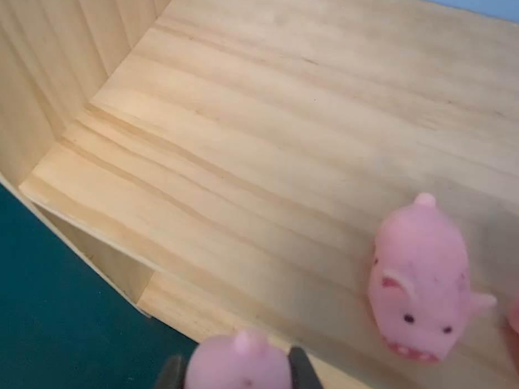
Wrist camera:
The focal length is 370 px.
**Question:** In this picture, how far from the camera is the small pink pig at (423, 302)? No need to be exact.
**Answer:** 0.12 m

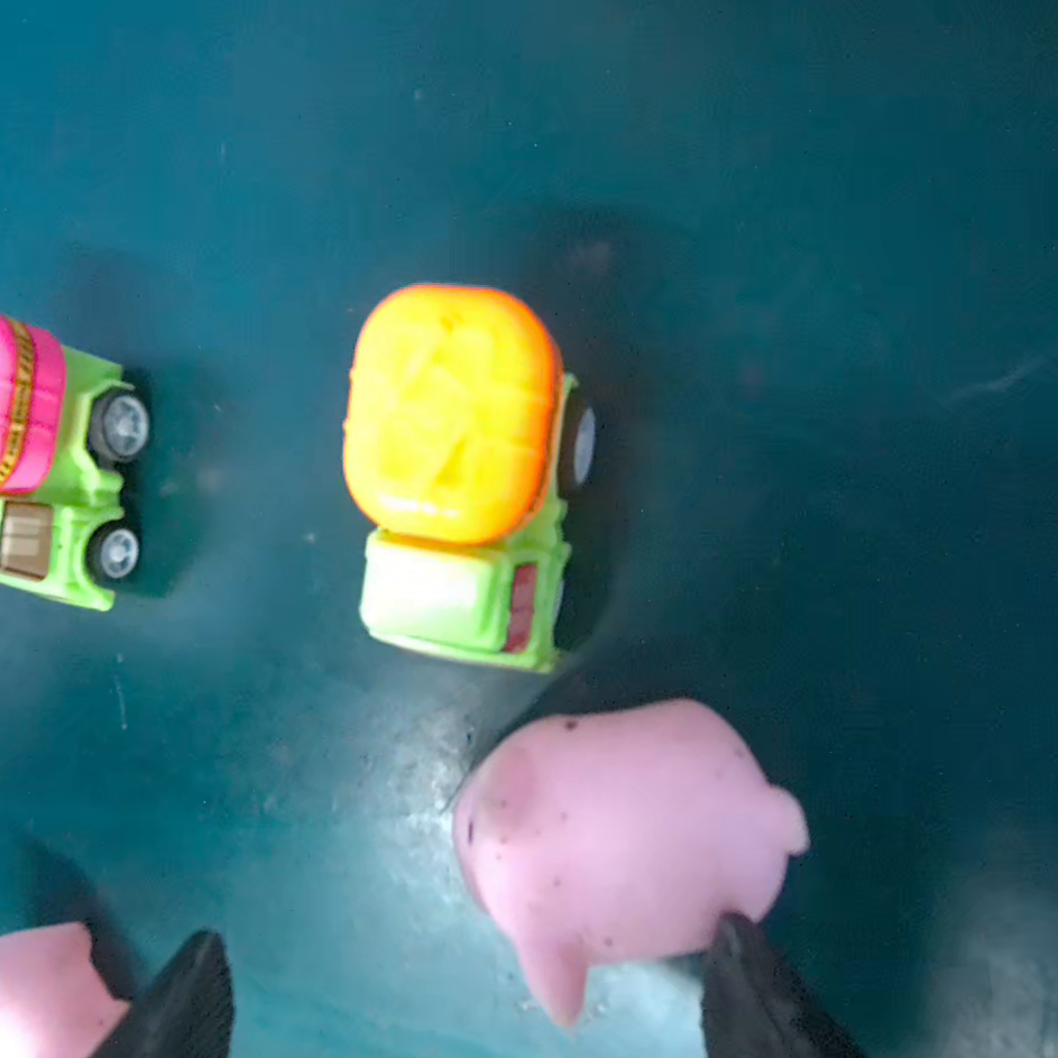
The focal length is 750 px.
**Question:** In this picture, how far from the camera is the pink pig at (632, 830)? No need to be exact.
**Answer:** 0.10 m

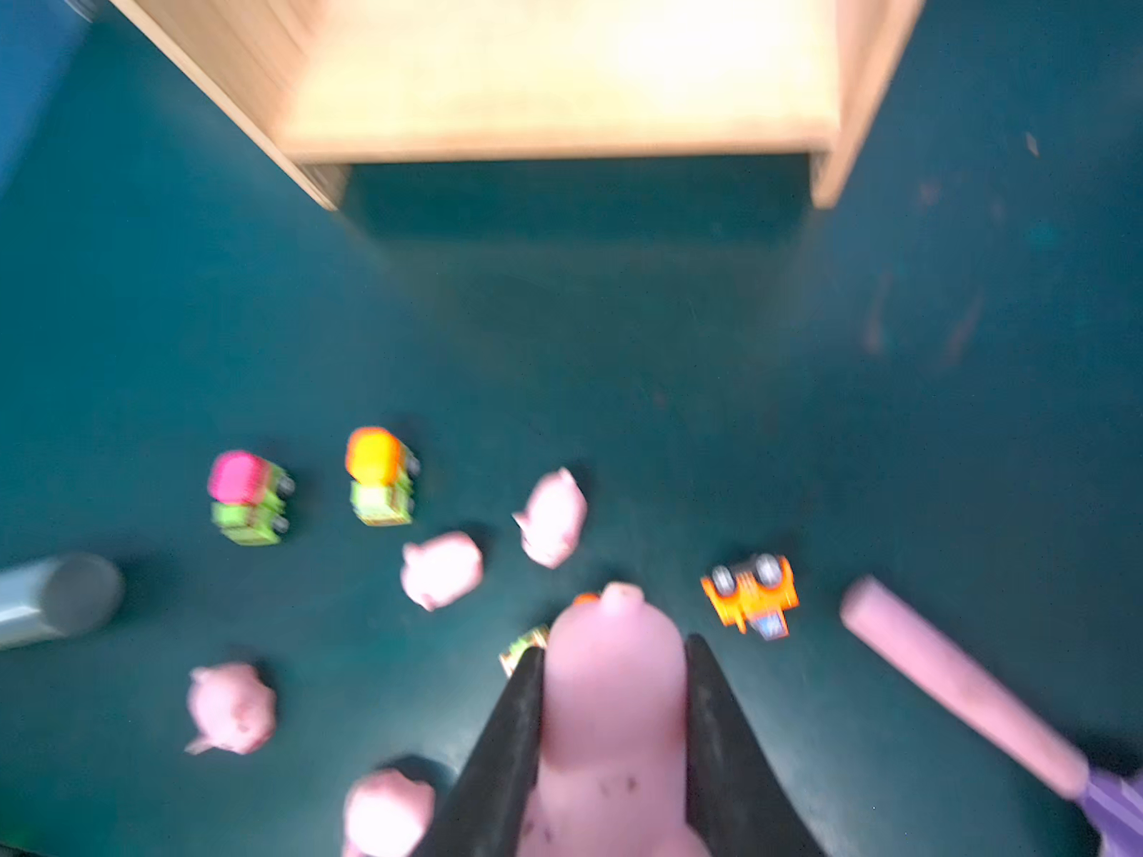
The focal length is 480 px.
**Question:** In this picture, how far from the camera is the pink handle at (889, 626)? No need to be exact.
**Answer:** 0.23 m

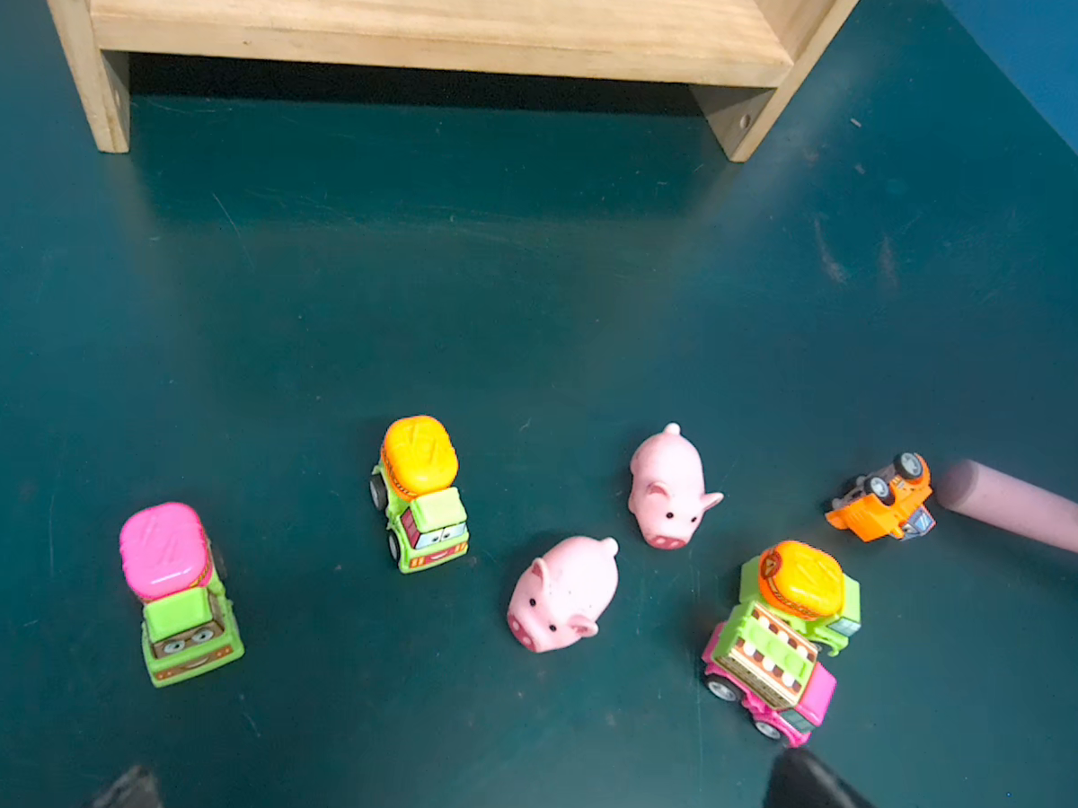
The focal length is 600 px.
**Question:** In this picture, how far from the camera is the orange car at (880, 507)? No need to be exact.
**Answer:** 0.28 m

